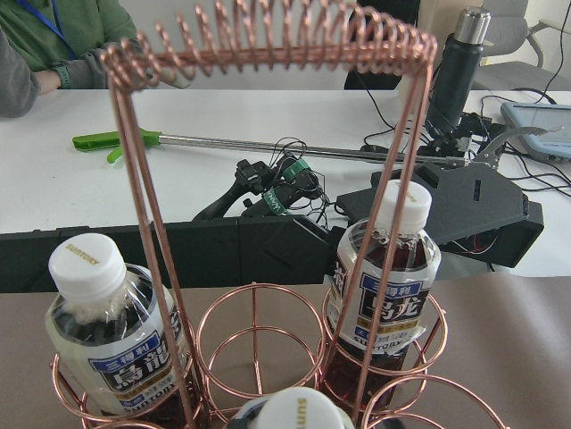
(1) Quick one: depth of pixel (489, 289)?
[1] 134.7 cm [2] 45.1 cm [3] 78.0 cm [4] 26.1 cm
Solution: [2] 45.1 cm
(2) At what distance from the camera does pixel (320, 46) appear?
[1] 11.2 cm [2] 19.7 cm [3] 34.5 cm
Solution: [1] 11.2 cm
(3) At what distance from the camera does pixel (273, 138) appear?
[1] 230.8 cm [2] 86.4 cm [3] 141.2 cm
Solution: [2] 86.4 cm
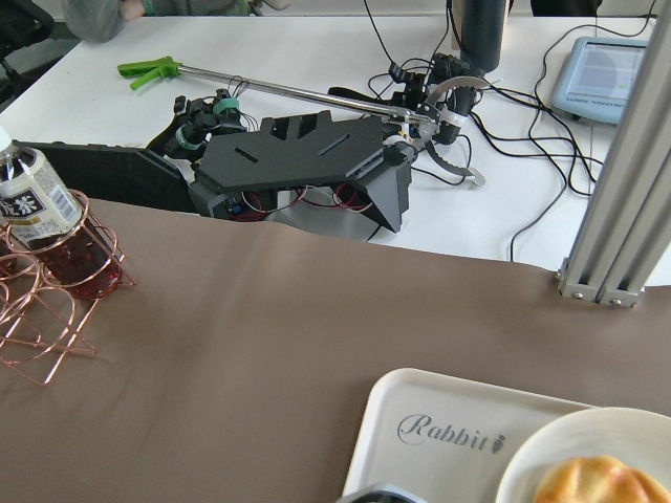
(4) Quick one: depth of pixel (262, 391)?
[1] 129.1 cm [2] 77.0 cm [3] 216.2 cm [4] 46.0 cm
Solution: [4] 46.0 cm
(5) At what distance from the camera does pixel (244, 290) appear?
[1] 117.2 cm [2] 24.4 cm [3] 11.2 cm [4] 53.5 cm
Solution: [4] 53.5 cm
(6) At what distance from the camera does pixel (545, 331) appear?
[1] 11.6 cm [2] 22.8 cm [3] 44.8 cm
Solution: [3] 44.8 cm
